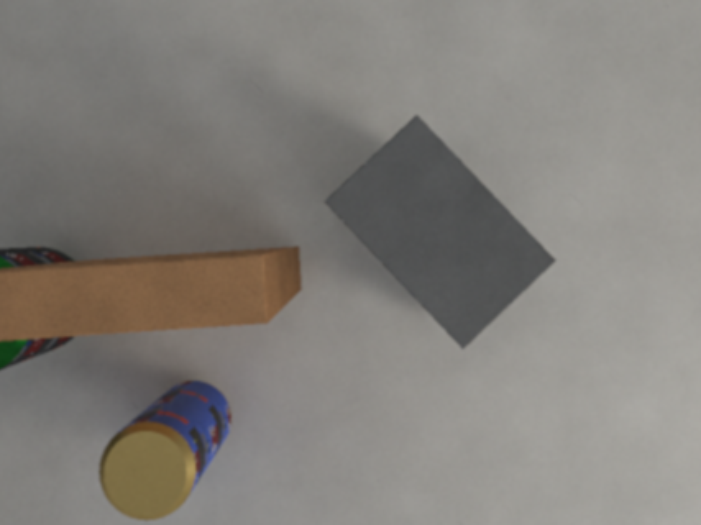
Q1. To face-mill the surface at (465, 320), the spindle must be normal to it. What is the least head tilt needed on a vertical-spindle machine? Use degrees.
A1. 0°

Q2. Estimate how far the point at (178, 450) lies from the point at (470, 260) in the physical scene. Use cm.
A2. 19.0 cm

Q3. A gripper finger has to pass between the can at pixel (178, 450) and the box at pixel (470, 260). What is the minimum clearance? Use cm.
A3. 14.5 cm

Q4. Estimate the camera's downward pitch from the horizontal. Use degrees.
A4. 88°

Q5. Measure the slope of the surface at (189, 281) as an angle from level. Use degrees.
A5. 0°

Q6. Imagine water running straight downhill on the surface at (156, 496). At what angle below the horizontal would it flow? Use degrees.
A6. 0°

